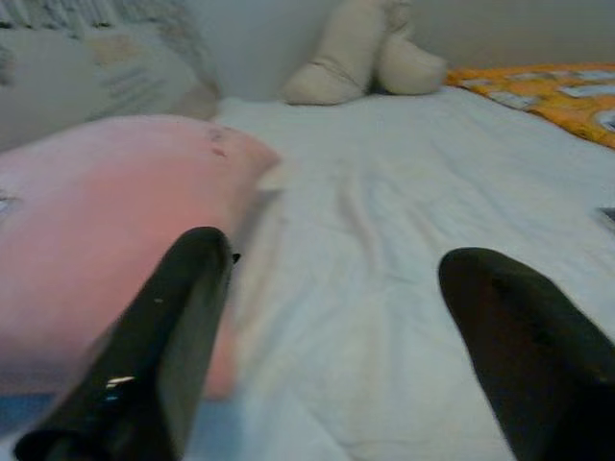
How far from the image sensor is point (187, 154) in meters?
0.36

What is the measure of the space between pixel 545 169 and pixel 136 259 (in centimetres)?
59.9

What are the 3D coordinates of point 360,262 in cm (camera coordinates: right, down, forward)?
(5.5, 3.5, 41.3)

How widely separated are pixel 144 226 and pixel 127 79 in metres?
0.59

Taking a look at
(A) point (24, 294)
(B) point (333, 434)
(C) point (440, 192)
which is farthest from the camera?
(C) point (440, 192)

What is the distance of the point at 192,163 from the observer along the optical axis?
1.152 feet

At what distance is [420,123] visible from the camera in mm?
878

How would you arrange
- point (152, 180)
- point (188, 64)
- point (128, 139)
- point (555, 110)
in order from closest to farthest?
point (152, 180), point (128, 139), point (555, 110), point (188, 64)

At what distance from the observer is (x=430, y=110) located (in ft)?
3.20

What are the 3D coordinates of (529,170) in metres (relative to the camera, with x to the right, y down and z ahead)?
(0.340, -0.090, 0.600)

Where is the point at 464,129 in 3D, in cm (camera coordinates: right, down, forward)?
(32.6, -20.9, 81.6)

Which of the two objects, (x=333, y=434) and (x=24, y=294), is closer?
(x=24, y=294)

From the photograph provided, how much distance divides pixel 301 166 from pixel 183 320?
634mm

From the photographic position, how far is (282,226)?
0.50 m

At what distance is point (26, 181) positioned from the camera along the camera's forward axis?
0.29 m

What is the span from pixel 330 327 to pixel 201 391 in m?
0.26

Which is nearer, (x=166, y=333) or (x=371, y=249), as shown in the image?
(x=166, y=333)

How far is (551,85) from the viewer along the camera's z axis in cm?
108.6

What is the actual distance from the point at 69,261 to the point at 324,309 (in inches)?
8.02

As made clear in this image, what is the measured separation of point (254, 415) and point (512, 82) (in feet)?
4.09

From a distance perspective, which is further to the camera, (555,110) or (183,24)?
(183,24)

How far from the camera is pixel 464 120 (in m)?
0.87

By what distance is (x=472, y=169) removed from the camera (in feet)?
2.04
